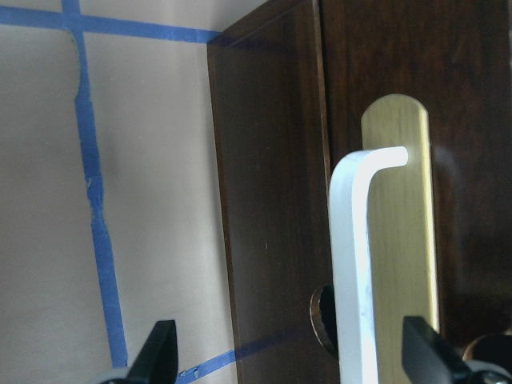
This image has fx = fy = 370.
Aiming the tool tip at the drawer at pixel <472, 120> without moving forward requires 6.1 centimetres right and 8.6 centimetres up.
